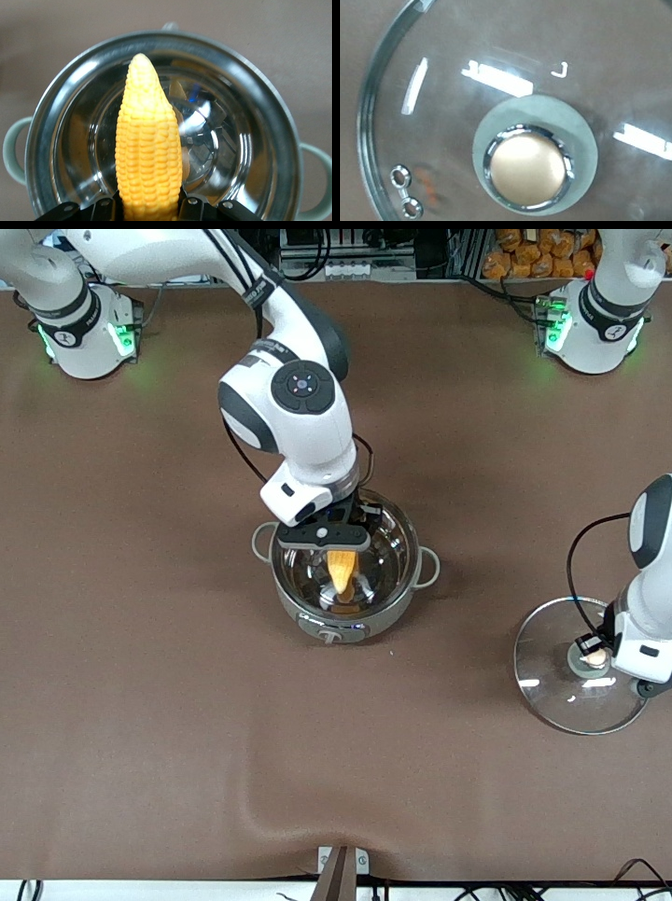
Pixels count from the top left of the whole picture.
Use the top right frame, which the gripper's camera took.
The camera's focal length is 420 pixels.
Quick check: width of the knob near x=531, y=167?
3.7 centimeters
